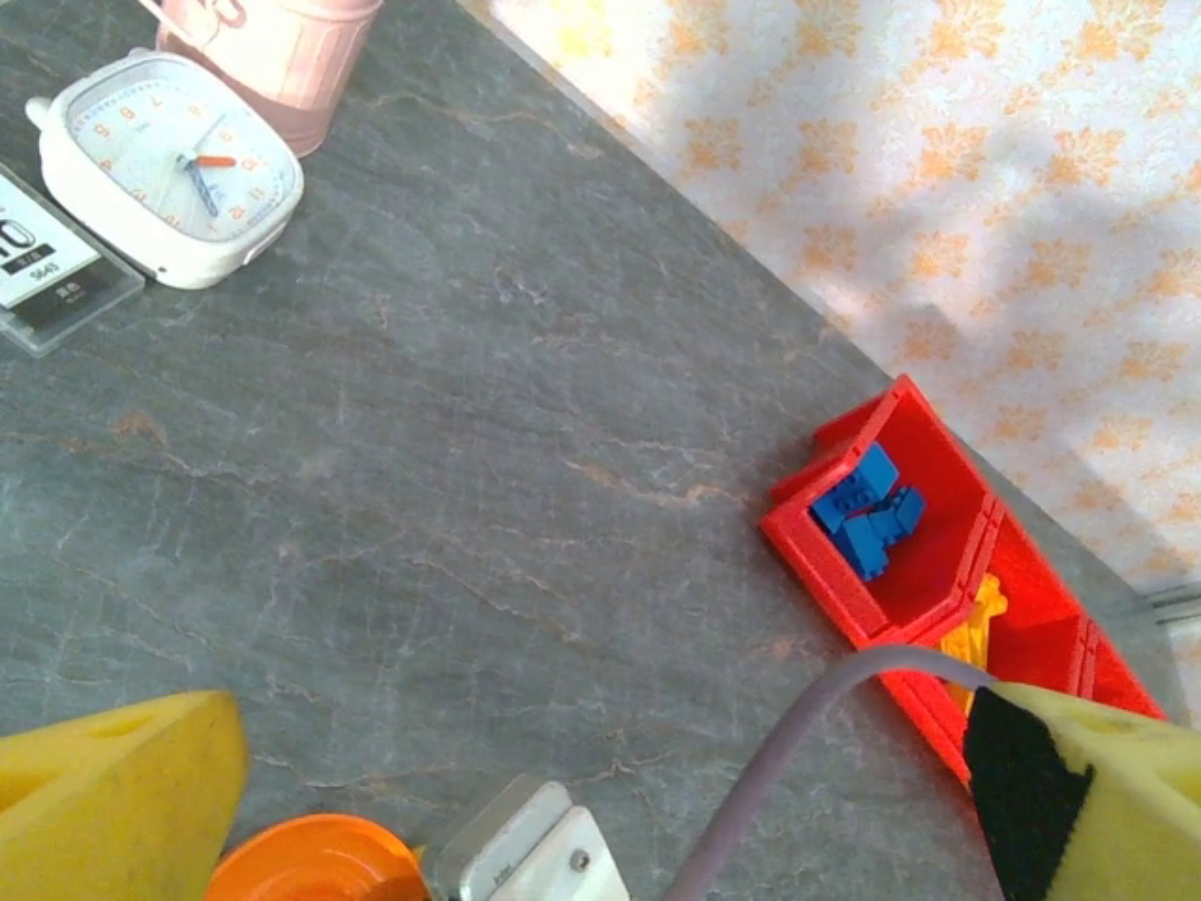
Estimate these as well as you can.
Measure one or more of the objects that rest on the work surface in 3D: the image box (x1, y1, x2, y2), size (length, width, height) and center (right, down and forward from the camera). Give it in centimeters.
- white alarm clock: [26, 51, 304, 289]; [9.4, 8.9, 4.8]; [-19.5, -12.4, 34.0] cm

